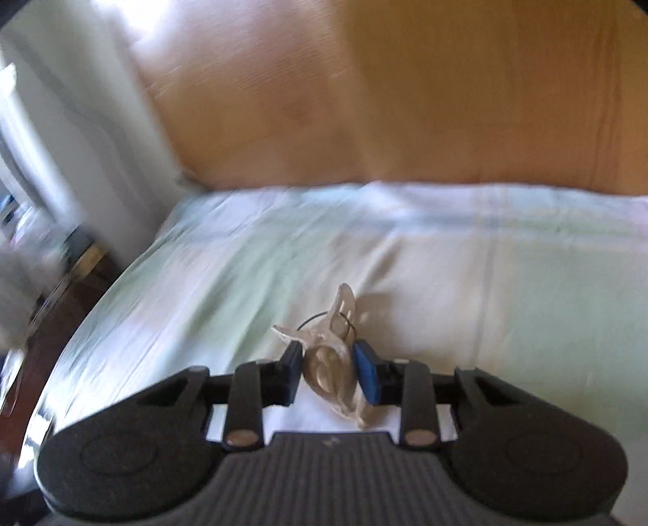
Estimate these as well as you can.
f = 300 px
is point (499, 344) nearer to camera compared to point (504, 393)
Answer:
No.
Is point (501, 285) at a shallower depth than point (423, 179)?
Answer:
Yes.
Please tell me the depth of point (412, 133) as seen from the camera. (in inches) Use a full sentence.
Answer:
From the lens, point (412, 133) is about 10.0 inches away.
